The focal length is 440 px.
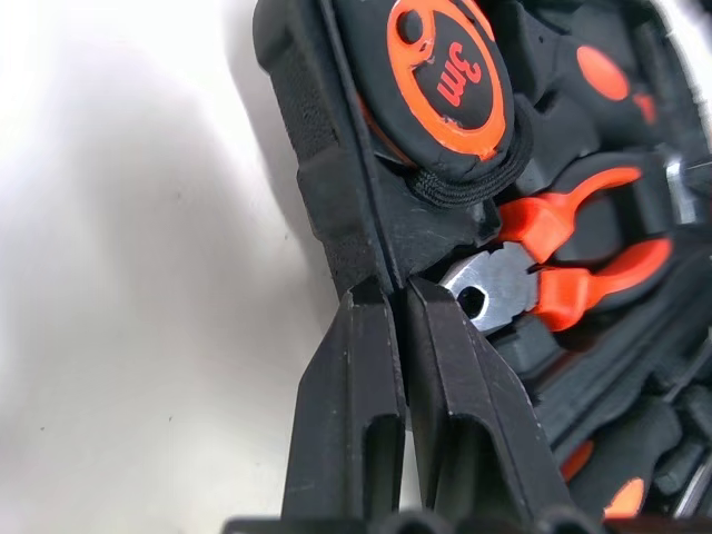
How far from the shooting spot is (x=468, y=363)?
68 mm

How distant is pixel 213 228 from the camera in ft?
0.375

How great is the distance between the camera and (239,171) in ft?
0.395

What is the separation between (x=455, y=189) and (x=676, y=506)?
12.4 centimetres

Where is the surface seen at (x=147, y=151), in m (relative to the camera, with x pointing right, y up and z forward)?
(-0.052, 0.030, 0.110)

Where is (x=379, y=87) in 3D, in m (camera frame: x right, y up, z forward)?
(0.006, 0.040, 0.094)

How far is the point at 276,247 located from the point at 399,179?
0.039 meters

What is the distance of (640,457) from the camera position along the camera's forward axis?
0.129 m

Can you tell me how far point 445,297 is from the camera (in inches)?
3.32

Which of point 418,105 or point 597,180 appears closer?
point 418,105

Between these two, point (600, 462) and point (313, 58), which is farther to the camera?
point (600, 462)

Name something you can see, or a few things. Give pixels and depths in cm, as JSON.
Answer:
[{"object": "tape measure", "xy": [452, 77], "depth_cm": 10.7}]

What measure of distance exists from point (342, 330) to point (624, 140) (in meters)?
0.145

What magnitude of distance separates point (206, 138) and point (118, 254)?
38 millimetres

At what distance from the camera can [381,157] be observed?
0.101 meters

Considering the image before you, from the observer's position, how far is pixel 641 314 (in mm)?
151

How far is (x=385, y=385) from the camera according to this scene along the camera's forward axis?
6.4 cm
